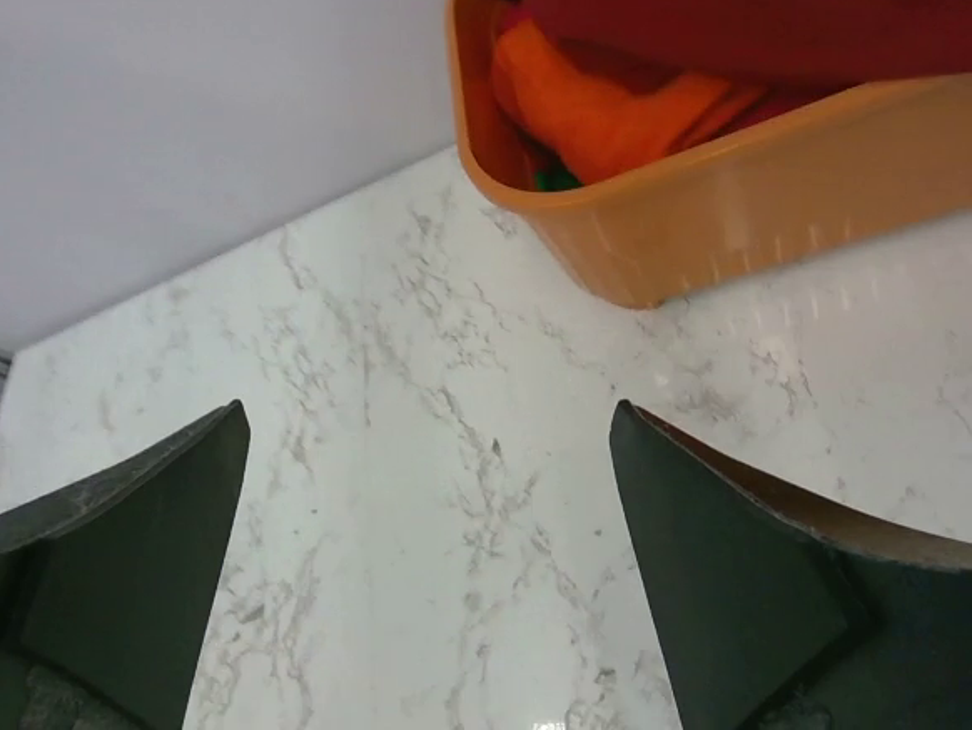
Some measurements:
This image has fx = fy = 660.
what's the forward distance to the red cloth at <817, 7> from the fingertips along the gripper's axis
0.222 m
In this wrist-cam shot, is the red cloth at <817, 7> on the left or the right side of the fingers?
right
